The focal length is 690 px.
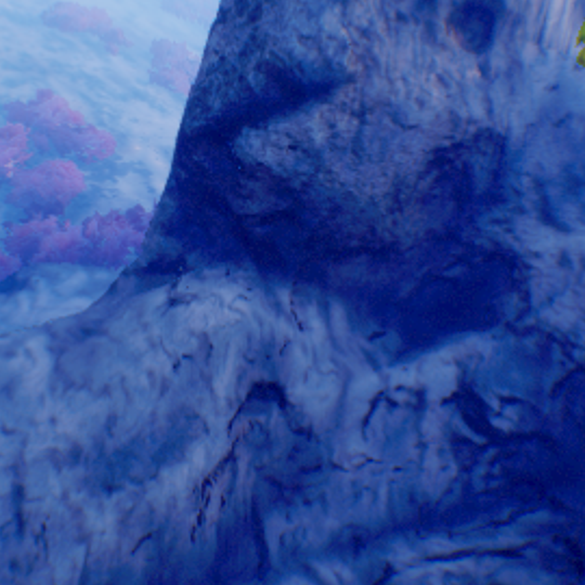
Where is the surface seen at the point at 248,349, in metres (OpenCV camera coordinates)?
(-0.37, 0.41, 5.54)

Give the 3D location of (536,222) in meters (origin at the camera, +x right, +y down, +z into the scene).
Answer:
(1.99, -0.63, 5.97)

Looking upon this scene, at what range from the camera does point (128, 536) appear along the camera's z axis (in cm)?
517

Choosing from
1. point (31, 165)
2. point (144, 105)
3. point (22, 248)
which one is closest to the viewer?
point (22, 248)

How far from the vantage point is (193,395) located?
17.9 feet

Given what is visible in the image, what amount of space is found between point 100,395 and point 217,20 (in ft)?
10.7

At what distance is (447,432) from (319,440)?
1.02m

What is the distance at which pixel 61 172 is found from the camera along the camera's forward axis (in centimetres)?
1184

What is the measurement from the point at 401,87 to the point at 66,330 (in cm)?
356

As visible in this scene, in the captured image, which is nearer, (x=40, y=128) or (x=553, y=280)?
(x=553, y=280)

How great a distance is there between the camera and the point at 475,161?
5979 mm

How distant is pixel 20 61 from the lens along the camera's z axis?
50.6 feet

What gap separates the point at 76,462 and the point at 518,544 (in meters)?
3.17

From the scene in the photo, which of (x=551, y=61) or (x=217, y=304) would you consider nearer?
(x=217, y=304)

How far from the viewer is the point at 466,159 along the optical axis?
5937mm

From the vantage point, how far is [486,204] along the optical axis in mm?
6115

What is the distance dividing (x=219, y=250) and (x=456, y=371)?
85.6 inches

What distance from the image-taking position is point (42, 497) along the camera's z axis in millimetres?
5317

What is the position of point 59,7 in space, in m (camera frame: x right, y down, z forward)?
(-6.91, -8.43, 18.85)

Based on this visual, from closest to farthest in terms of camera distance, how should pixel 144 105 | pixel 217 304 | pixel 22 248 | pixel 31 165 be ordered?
pixel 217 304 < pixel 22 248 < pixel 31 165 < pixel 144 105

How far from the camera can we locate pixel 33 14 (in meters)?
18.8

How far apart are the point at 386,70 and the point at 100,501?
388cm

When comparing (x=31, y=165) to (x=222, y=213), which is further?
(x=31, y=165)
